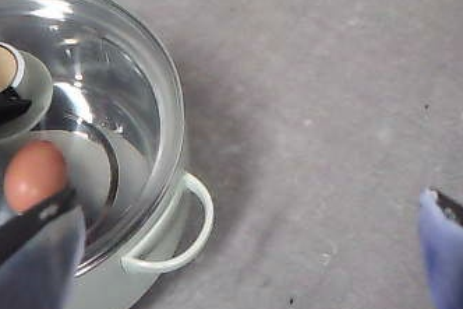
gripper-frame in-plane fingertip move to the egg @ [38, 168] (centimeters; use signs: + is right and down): [-15.3, 14.9]
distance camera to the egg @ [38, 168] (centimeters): 45.3
